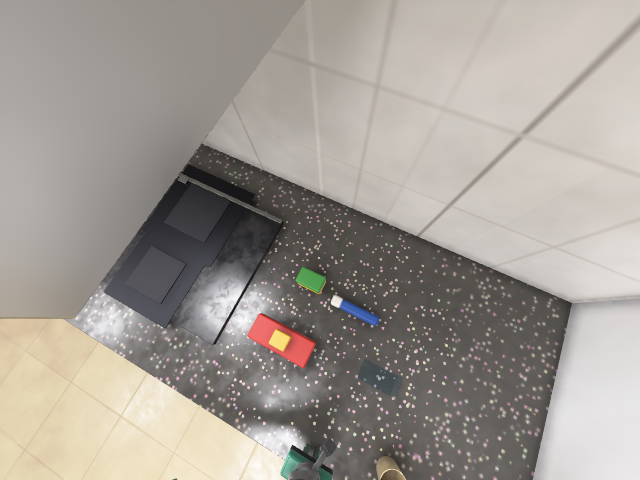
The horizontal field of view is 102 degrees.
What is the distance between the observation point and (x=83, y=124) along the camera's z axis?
0.295 feet

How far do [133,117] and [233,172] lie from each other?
92.5cm

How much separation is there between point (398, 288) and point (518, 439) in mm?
490

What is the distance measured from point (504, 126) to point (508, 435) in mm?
794

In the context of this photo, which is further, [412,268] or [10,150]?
[412,268]

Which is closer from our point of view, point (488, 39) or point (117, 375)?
point (488, 39)

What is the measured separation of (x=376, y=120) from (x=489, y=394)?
2.595ft

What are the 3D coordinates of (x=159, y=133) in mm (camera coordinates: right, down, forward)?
(-73, -48, 118)

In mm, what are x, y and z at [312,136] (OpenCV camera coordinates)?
(-19, -255, 640)

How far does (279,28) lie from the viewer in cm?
16.3

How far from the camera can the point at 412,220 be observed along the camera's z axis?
0.787 m

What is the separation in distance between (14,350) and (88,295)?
8.335 feet

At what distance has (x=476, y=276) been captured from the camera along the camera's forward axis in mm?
824

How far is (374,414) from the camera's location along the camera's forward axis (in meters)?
0.724

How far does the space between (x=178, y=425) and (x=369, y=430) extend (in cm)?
138.1

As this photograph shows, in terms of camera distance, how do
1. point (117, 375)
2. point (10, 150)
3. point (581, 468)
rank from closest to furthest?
point (10, 150), point (581, 468), point (117, 375)

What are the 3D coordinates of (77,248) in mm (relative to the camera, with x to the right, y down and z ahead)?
(-99, 3, 106)

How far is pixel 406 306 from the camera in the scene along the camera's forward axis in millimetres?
805

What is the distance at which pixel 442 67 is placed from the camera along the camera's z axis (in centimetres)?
35.9

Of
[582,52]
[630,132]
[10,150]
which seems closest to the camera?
[10,150]

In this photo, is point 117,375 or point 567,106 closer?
point 567,106

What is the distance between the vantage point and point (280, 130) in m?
0.681

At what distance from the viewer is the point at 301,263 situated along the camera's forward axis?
2.818 feet
